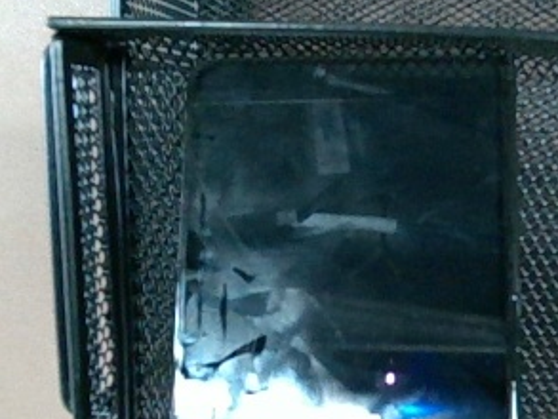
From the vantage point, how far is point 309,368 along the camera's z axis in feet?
0.491

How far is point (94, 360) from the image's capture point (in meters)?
0.180

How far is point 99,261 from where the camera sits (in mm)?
176

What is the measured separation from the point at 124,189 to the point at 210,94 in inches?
1.33

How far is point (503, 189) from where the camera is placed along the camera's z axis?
0.147 metres

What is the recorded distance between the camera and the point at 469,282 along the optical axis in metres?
0.146

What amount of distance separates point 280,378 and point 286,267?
2.3 cm

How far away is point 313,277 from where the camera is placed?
15.2 centimetres

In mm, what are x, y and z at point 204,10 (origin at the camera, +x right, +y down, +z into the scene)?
(-24, -66, 255)

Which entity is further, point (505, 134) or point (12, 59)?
point (12, 59)

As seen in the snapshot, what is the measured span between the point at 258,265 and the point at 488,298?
4.8cm

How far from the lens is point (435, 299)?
146mm

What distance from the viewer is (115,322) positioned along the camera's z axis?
0.592 ft

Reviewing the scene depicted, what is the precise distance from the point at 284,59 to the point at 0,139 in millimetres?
201

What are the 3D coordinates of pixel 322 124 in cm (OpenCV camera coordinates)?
(0.9, -1.7, 15.4)

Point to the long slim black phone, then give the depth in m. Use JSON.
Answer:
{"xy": [341, 349], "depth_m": 0.149}

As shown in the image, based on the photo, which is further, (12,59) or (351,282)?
(12,59)

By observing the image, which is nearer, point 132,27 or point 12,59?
point 132,27
